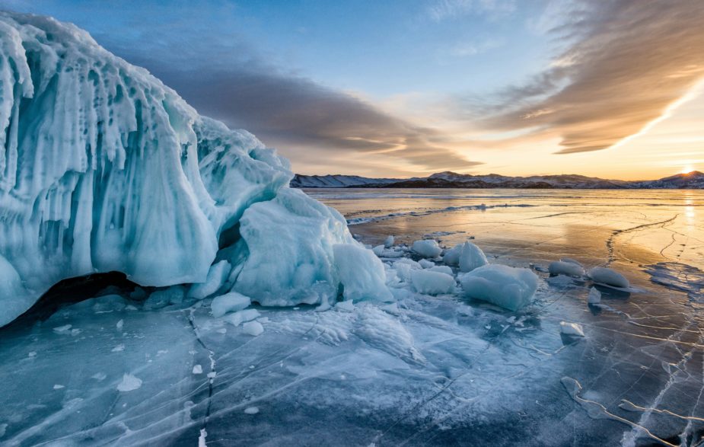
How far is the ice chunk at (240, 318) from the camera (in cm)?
353.5
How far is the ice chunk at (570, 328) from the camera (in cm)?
328.3
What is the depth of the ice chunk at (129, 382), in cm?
232.4
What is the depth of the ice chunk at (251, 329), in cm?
324.0
